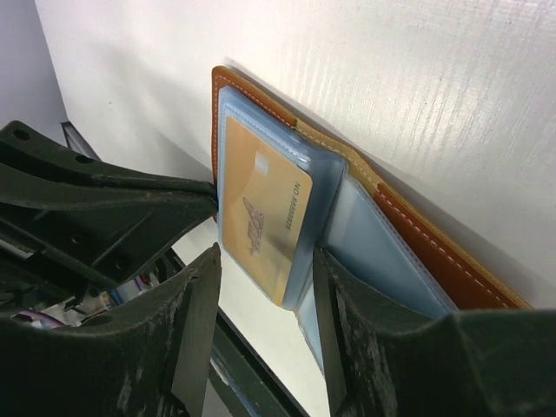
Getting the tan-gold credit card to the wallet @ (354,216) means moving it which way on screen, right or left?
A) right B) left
A
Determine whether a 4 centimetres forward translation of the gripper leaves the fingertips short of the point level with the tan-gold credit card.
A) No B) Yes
A
